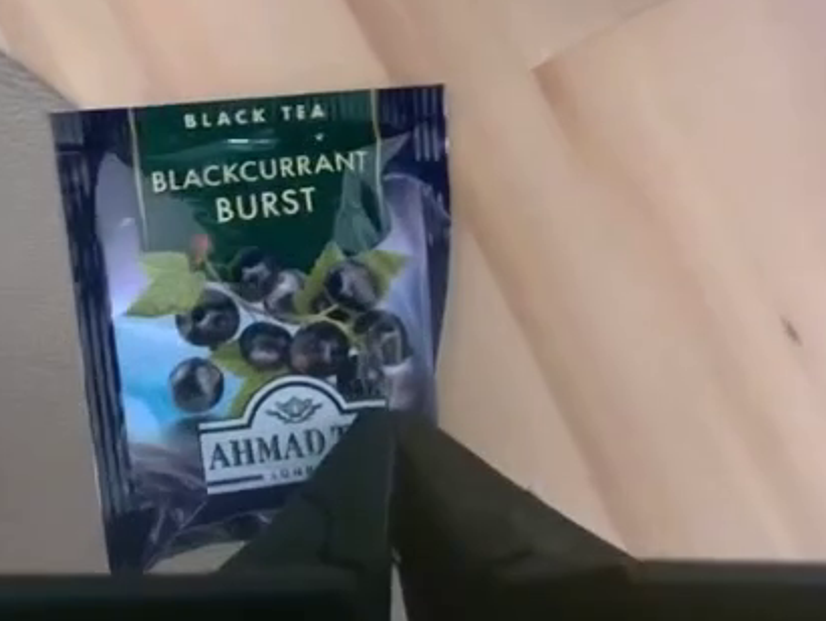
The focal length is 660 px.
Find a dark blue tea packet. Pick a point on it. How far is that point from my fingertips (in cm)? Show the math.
Where the fingertips would meet: pixel (395, 438), depth: about 10.9 cm
Dark blue tea packet: pixel (258, 204), depth: about 9.5 cm
Ahead = object depth - fingertip depth = 9.5 - 10.9 = -1.4 cm
Right of the fingertips: about -2.1 cm
Down from the fingertips: about -3.6 cm
Straight-line distance = sqrt(ahead^2 + right^2 + down^2) = sqrt((-1.4)^2 + (-2.1)^2 + (-3.6)^2) = 4.4 cm
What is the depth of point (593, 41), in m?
0.098
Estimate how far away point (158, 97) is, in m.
0.098
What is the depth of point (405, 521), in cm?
9.0
